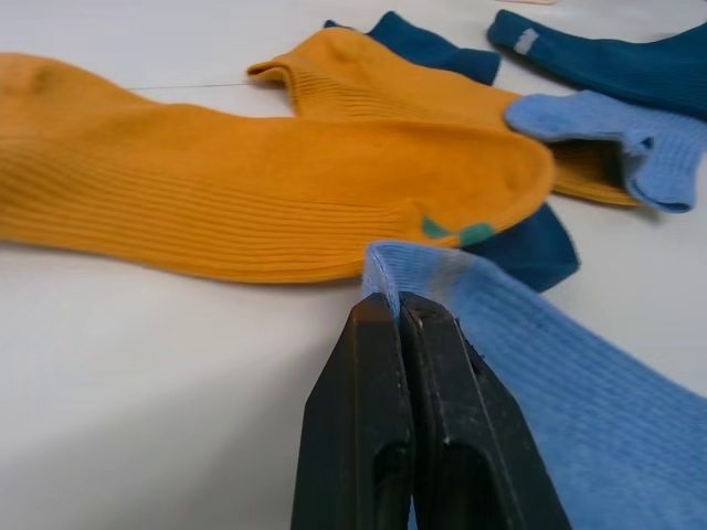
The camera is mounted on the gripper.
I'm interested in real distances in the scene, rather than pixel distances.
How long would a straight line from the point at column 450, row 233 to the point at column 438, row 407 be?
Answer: 8.2 centimeters
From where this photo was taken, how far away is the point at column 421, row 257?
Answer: 11.3 centimeters
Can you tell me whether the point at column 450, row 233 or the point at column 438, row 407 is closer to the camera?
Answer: The point at column 438, row 407
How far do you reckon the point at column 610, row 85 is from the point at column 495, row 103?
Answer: 10.6 centimeters
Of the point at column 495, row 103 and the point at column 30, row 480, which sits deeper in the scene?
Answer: The point at column 495, row 103
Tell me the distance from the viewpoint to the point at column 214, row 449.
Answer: 10.5 centimeters
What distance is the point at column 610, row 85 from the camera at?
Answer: 28.3 centimeters
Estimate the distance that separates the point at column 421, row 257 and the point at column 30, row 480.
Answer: 10.3 centimeters
